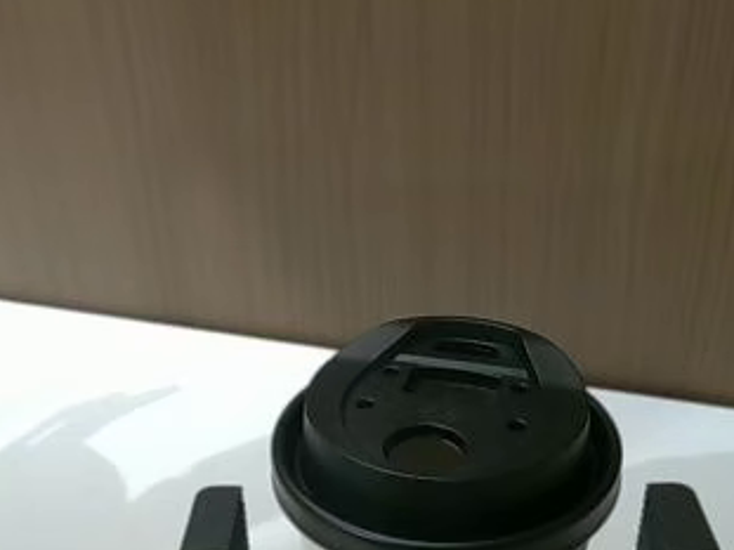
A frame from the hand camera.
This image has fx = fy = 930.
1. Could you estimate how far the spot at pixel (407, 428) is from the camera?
~22.3 centimetres
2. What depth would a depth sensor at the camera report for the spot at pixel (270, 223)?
~45.7 centimetres
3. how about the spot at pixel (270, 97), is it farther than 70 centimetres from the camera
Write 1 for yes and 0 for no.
0
